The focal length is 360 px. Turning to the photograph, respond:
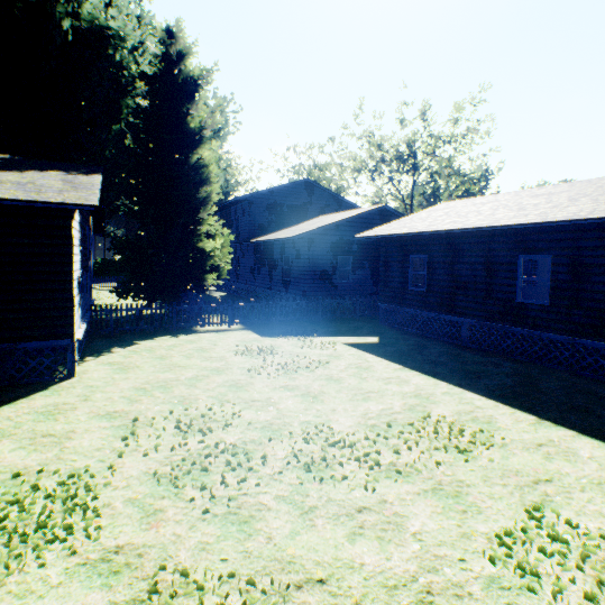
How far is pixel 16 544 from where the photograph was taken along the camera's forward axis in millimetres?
4051

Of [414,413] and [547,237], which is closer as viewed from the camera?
[414,413]

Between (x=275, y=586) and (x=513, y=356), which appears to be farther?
(x=513, y=356)

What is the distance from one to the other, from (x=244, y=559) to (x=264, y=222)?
27.1m

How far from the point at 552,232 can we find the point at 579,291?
1951 millimetres

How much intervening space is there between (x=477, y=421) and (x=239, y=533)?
5.47 meters

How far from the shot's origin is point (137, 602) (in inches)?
137

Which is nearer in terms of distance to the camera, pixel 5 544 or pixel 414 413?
pixel 5 544

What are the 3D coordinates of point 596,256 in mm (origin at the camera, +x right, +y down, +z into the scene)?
(8369, -1355, 10456)

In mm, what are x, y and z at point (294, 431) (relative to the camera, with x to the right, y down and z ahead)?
(-166, 2435, 7016)

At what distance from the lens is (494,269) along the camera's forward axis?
43.2 ft

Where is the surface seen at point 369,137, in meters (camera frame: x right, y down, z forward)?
(8.27, -20.56, 43.57)

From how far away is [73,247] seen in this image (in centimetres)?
913

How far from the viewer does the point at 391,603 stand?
144 inches

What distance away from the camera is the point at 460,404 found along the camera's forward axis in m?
8.57

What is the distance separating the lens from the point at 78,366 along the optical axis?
34.7ft

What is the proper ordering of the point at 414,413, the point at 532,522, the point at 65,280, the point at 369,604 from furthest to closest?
the point at 65,280
the point at 414,413
the point at 532,522
the point at 369,604

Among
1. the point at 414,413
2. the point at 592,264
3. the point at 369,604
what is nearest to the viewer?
the point at 369,604

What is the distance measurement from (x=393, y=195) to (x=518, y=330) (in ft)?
124

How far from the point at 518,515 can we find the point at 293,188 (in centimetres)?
2850

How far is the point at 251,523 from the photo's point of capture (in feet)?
15.1

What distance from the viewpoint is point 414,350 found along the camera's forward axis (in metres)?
13.5

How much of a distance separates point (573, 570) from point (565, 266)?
9.59 m
